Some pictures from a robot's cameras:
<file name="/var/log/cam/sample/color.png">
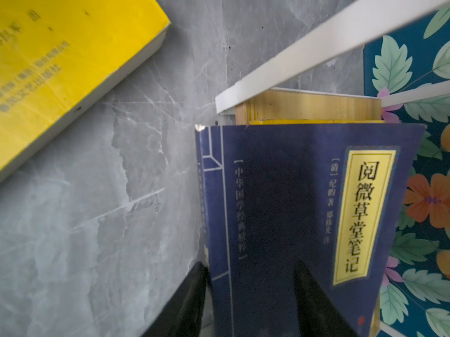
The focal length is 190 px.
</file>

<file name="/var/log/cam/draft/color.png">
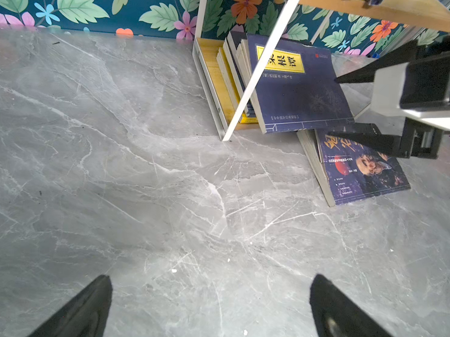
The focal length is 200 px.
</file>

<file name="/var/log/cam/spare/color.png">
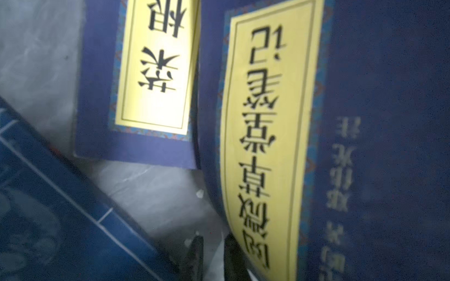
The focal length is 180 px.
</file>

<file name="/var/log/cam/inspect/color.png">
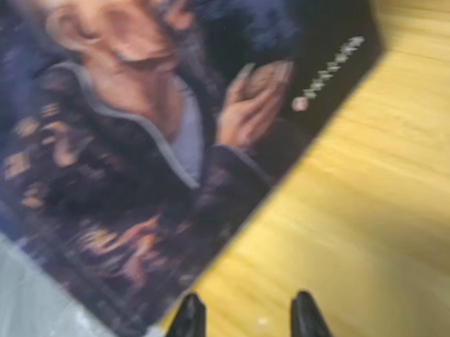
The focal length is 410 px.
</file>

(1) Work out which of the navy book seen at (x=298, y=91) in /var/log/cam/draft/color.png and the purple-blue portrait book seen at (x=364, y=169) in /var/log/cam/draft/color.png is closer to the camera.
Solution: The navy book
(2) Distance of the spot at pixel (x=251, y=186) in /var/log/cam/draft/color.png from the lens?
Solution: 324 millimeters
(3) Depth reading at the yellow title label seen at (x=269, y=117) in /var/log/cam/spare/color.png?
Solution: 50 millimeters
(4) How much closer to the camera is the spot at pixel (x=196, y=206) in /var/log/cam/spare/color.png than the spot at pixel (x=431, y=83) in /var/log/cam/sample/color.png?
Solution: 111 millimeters
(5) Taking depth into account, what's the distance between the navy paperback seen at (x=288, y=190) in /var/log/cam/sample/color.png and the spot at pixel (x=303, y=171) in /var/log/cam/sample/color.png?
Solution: 13 millimeters
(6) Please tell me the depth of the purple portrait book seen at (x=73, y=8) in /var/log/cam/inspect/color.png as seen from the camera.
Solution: 106 millimeters
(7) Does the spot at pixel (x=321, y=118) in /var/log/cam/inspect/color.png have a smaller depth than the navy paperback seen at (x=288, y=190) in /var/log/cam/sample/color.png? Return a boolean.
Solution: False
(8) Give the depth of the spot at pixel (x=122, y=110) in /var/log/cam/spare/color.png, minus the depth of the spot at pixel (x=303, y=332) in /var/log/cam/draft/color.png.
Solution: -184 millimeters
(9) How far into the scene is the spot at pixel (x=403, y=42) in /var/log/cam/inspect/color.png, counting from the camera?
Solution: 181 millimeters
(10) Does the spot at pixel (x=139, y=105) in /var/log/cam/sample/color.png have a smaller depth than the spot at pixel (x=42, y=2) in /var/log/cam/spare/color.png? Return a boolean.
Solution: False
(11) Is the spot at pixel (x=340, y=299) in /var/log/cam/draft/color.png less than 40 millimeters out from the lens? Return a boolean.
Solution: False
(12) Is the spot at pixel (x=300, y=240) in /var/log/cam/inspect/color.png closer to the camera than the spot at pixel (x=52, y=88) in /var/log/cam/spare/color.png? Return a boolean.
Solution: False
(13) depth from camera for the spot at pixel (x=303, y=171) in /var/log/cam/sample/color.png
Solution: 94 millimeters
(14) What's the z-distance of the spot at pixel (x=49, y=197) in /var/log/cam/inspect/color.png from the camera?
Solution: 122 millimeters
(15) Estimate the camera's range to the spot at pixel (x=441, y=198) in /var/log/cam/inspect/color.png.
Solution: 141 millimeters
